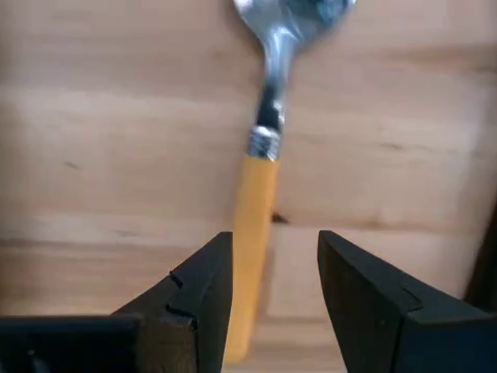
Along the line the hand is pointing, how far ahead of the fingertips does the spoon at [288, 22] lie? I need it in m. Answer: 0.025 m.
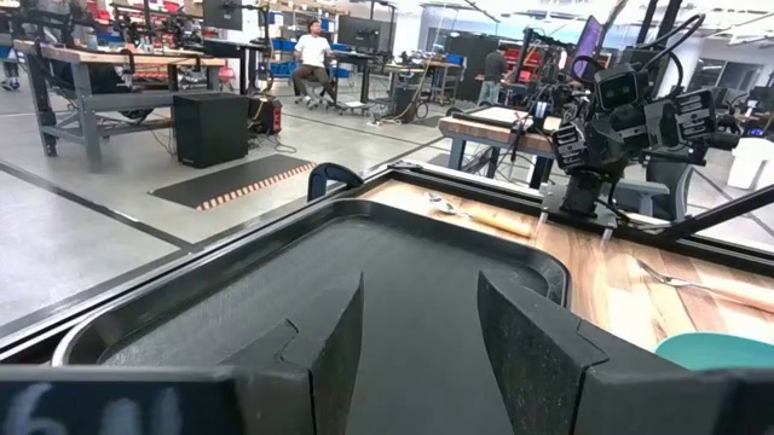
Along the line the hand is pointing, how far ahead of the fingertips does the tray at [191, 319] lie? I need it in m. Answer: 0.202 m.
